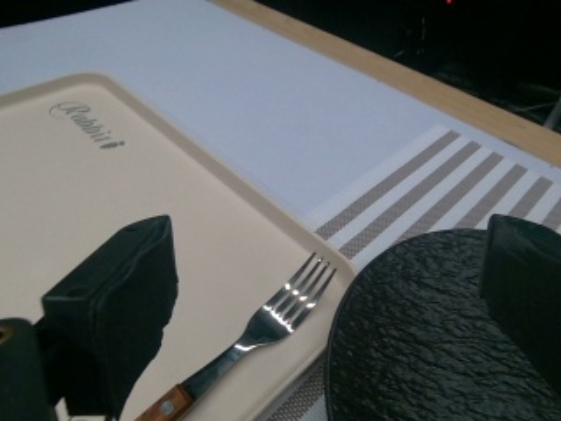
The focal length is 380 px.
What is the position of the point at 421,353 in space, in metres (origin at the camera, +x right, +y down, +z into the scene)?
(0.076, 0.077, 0.202)

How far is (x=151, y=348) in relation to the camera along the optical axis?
0.259ft

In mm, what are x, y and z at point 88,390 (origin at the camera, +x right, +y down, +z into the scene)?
(-32, 30, 64)

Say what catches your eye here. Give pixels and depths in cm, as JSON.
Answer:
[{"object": "fork", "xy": [274, 320], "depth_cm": 22.0}, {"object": "tray", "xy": [9, 176], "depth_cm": 30.3}, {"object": "plate", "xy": [432, 342], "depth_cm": 20.6}]

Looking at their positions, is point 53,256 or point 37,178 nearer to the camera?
point 53,256

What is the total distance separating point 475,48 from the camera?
1662 mm

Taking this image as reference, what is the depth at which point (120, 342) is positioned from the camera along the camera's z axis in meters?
0.068

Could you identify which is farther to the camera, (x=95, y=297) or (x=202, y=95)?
(x=202, y=95)

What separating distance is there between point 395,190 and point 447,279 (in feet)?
0.318

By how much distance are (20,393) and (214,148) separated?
0.304 meters

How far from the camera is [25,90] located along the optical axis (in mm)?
377

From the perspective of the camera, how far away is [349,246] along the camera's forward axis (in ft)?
0.872

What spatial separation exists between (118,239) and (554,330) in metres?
0.088

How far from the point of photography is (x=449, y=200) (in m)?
0.302

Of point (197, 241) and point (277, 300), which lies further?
point (197, 241)

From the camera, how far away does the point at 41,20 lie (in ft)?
1.772

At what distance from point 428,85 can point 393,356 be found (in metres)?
0.360

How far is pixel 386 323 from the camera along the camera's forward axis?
0.685 ft
